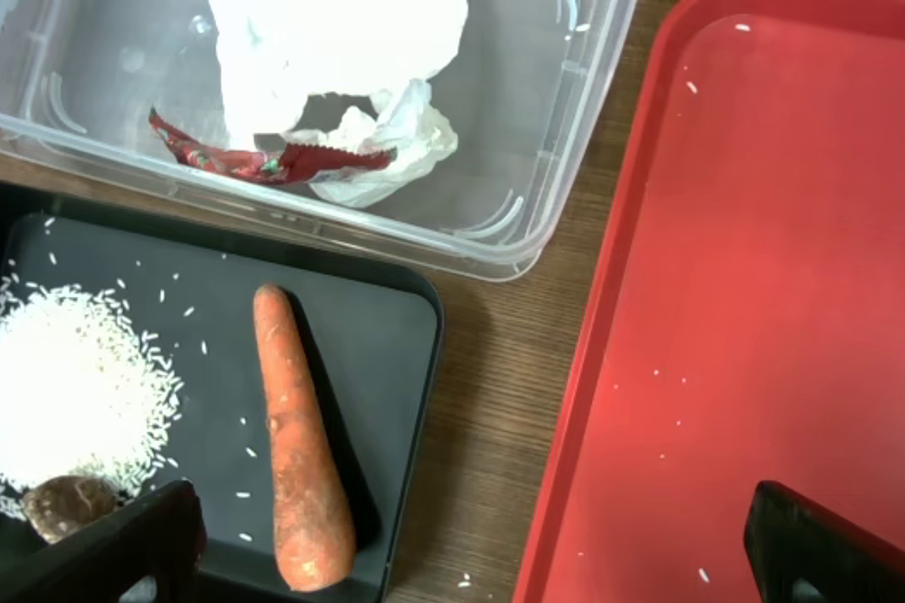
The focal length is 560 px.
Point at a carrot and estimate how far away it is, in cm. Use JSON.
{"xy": [315, 533], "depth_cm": 24.9}
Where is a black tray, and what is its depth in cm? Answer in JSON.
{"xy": [368, 303], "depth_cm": 28.8}
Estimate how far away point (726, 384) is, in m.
0.269
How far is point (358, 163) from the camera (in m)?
0.224
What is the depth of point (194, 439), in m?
0.291
